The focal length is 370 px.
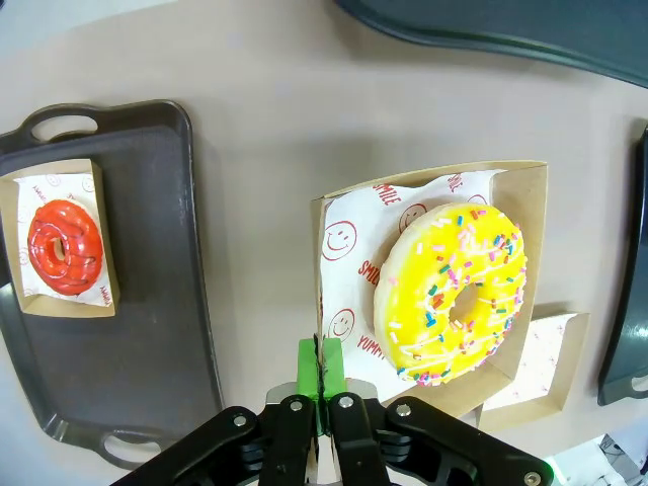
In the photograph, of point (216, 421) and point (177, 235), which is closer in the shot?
point (216, 421)

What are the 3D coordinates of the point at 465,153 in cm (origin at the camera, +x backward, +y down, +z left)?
(-31.4, -8.7, -13.1)

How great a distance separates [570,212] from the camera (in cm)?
33.1

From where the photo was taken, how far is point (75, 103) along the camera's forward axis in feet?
0.84

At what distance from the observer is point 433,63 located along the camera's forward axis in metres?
0.29

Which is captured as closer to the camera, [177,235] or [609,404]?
[177,235]

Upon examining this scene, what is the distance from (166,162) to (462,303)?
0.27 meters

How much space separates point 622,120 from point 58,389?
0.77 m

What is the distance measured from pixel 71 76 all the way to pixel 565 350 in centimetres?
63.8

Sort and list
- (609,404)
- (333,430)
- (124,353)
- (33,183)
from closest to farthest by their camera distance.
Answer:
(333,430) → (33,183) → (124,353) → (609,404)

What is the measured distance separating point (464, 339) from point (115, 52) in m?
0.37

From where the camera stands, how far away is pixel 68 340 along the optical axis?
1.116ft

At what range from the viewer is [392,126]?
30.6 centimetres

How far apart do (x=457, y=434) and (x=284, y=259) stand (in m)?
0.26

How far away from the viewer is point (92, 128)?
0.29 m

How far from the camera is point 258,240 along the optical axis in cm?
32.5

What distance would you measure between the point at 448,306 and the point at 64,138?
1.199ft

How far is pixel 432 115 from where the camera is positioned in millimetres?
304

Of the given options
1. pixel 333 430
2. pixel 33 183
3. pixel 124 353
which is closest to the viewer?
pixel 333 430

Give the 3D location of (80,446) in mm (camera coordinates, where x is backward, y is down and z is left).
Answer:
(-357, 261, 320)

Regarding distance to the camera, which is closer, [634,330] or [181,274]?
[181,274]

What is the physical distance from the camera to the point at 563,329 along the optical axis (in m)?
0.37

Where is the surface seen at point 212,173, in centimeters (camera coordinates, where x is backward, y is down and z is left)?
(-30.9, -6.5, 9.8)
